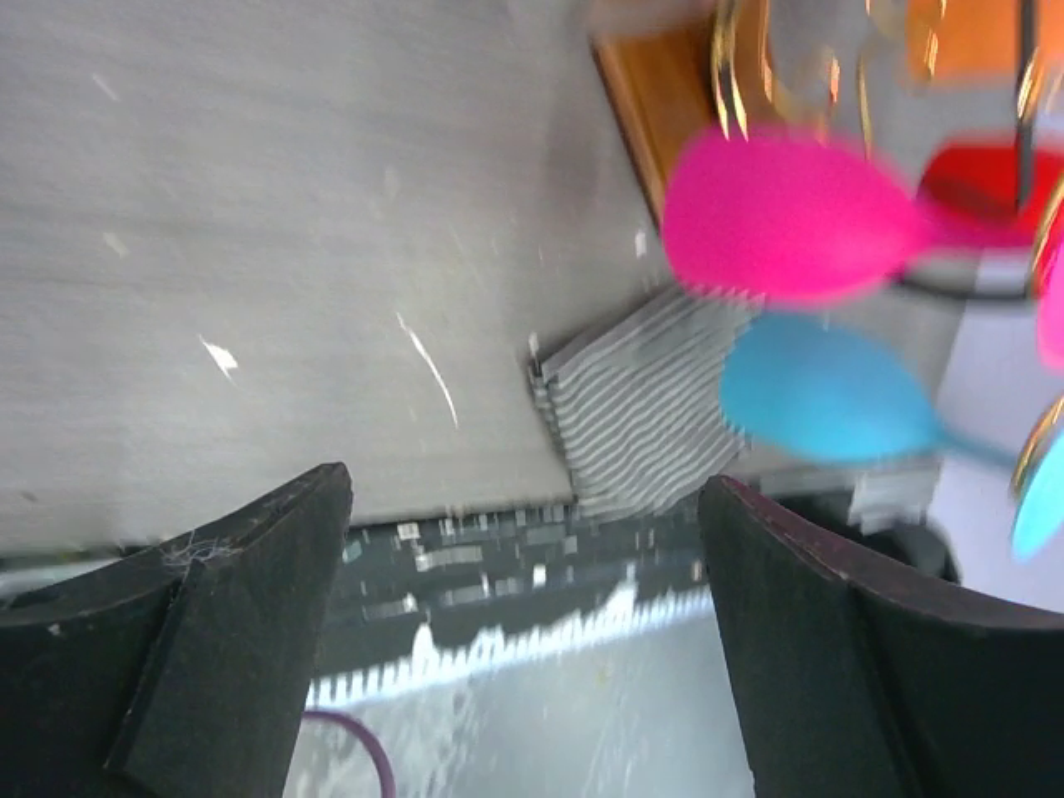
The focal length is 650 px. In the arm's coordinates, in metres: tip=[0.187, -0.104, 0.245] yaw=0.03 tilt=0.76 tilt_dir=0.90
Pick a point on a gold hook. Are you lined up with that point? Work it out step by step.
Gold hook: pixel (1036, 441)
Spot straight below the gripper: (286, 307)
Gap right in the picture ≈ 0.241 m
Gap up in the picture ≈ -0.034 m
Picture right, in the arm's axes = (cos(yaw), sin(yaw)) = (cos(0.03), sin(0.03)) = (1.000, 0.030)
Picture up, in the arm's axes = (-sin(yaw), cos(yaw)) = (-0.030, 1.000)
Move = gap right · picture right + gap up · picture up = 0.241 · (1.000, 0.030) + (-0.034) · (-0.030, 1.000) = (0.242, -0.027) m
New position = tip + move = (0.187, -0.104) + (0.242, -0.027) = (0.429, -0.131) m
Distance to move = √(0.242² + (-0.027)²) = 0.244 m
Lined up (within 0.02 m)? 0.244 ≥ 0.02, so no
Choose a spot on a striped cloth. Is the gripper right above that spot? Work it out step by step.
Striped cloth: pixel (625, 394)
Spot straight below the gripper: (286, 307)
Gap right in the picture ≈ 0.238 m
Gap up in the picture ≈ -0.086 m
Picture right, in the arm's axes = (cos(yaw), sin(yaw)) = (cos(0.03), sin(0.03)) = (1.000, 0.030)
Picture up, in the arm's axes = (-sin(yaw), cos(yaw)) = (-0.030, 1.000)
Move = gap right · picture right + gap up · picture up = 0.238 · (1.000, 0.030) + (-0.086) · (-0.030, 1.000) = (0.241, -0.079) m
New position = tip + move = (0.187, -0.104) + (0.241, -0.079) = (0.428, -0.183) m
Distance to move = √(0.241² + (-0.079)²) = 0.254 m
Lined up (within 0.02 m)? 0.254 ≥ 0.02, so no
